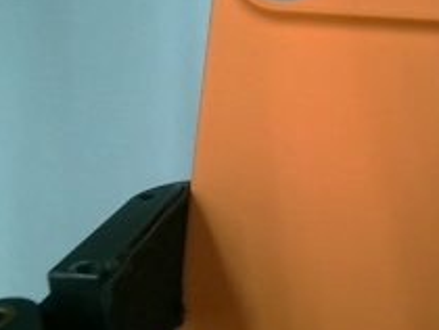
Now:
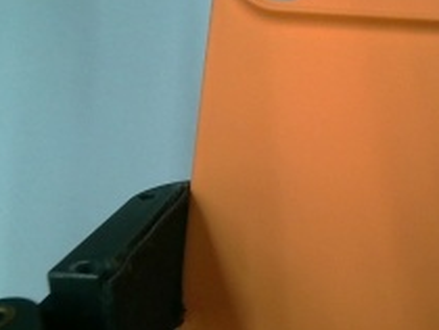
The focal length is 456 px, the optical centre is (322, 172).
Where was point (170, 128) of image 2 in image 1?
[135, 130]
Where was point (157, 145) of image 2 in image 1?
[123, 147]
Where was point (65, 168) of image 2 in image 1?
[37, 172]
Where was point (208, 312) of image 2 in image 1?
moved
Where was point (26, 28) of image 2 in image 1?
out of view
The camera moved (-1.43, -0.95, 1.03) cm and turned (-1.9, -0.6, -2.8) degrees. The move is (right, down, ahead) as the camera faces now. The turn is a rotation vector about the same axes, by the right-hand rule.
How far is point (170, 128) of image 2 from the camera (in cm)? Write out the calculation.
In image 1: (135, 130)
Lens distortion: small
Corrected for the turn = (135, 130) rotated by (1.9, 0.6, 2.8) degrees = (142, 106)
Parallax in x = 142 − 170 = -28 px
Pixels from centre = 142 − 322 = -180 px
Depth = (focal length × move right − pixels from centre × move ahead) ÷ parallax = (456 × (-1.43) − (-180) × 1.03) ÷ (-28) = (-652.08 − (-185.4)) ÷ (-28) = -466.68 ÷ (-28) = 16.7 cm
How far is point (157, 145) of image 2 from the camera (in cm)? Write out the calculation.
In image 1: (123, 147)
Lens distortion: small
Corrected for the turn = (123, 147) rotated by (1.9, 0.6, 2.8) degrees = (130, 122)
Parallax in x = 130 − 157 = -27 px
Pixels from centre = 130 − 322 = -192 px
Depth = (focal length × move right − pixels from centre × move ahead) ÷ parallax = (456 × (-1.43) − (-192) × 1.03) ÷ (-27) = (-652.08 − (-197.76)) ÷ (-27) = -454.32 ÷ (-27) = 16.8 cm
